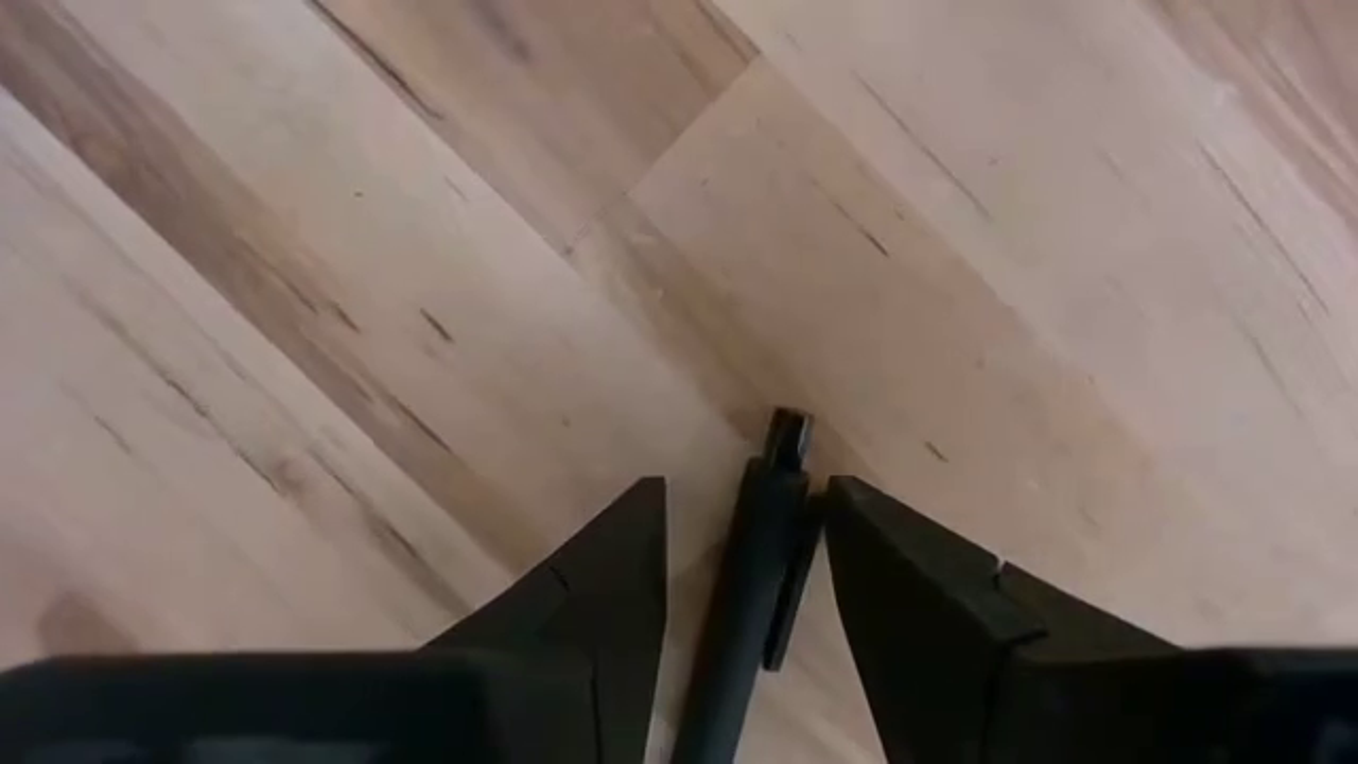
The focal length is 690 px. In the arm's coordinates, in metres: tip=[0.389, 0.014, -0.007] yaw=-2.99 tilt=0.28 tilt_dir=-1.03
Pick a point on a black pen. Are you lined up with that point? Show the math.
Black pen: at (743, 605)
Going straight down, the gripper lands at: (759, 501)
Error right in the image ≈ -0.002 m
Error up in the image ≈ -0.016 m
Image right, in the arm's axes = (cos(yaw), sin(yaw)) = (cos(-2.99), sin(-2.99)) = (-0.989, -0.151)
Image up, in the arm's axes = (-sin(yaw), cos(yaw)) = (0.151, -0.989)
Move = error right × image right + error up × image up = -0.002 × (-0.989, -0.151) + (-0.016) × (0.151, -0.989) = (0.000, 0.016) m
New position = tip + move = (0.389, 0.014) + (0.000, 0.016) = (0.389, 0.030) m
Distance to move = √(0.000² + 0.016²) = 0.016 m
Lined up (within 0.02 m)? 0.016 < 0.02, so yes
